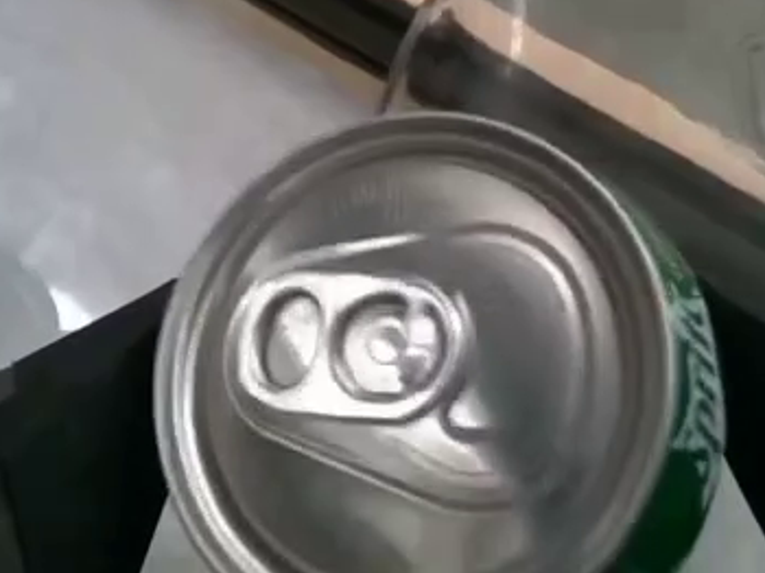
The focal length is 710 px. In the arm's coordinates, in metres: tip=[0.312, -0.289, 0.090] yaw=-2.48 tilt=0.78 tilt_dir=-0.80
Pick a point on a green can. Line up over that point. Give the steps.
Green can: pixel (416, 368)
Spot straight below the gripper: (453, 302)
Offset right in the picture ≈ -0.004 m
Offset up in the picture ≈ -0.016 m
Picture right, in the arm's axes = (cos(yaw), sin(yaw)) = (cos(-2.48), sin(-2.48)) = (-0.789, -0.614)
Picture up, in the arm's axes = (-sin(yaw), cos(yaw)) = (0.614, -0.789)
Move = offset right × picture right + offset up × picture up = -0.004 × (-0.789, -0.614) + (-0.016) × (0.614, -0.789) = (-0.007, 0.015) m
Goal = tip + move = (0.312, -0.289) + (-0.007, 0.015) = (0.305, -0.274) m
Distance to move = √((-0.007)² + 0.015²) = 0.017 m
Lined up already (within 0.02 m)? 0.017 < 0.02, so yes
